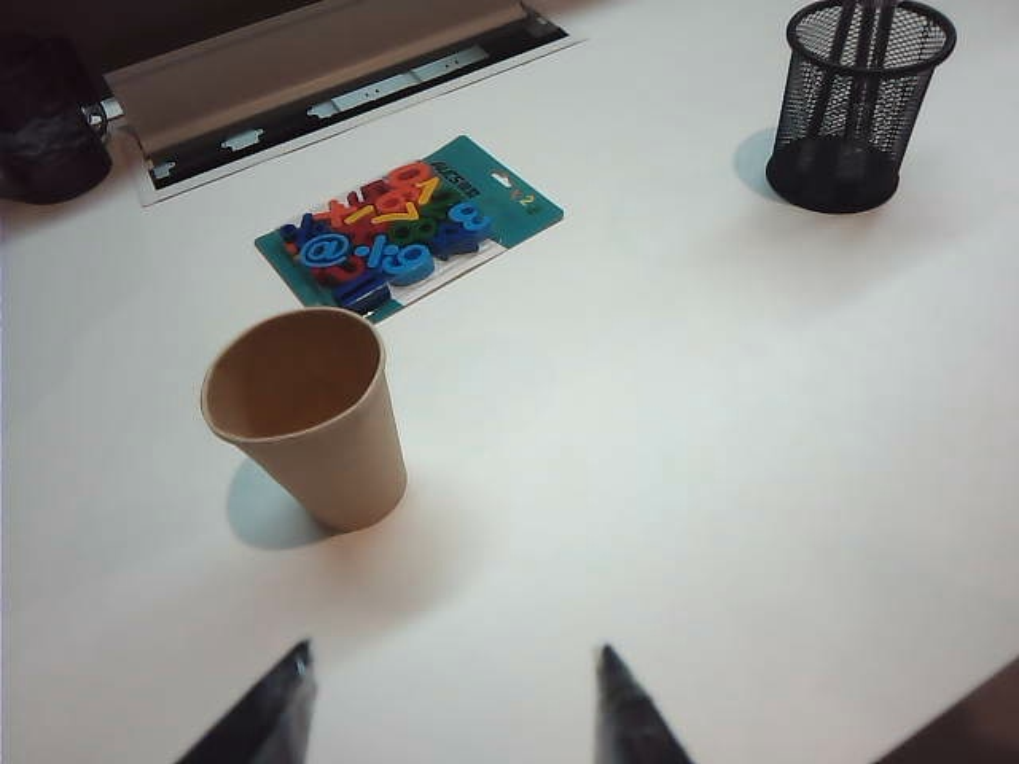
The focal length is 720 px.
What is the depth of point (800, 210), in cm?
46.8
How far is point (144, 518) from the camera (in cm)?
37.3
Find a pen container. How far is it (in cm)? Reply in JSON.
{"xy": [858, 101], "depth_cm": 40.4}
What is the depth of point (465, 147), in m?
0.552
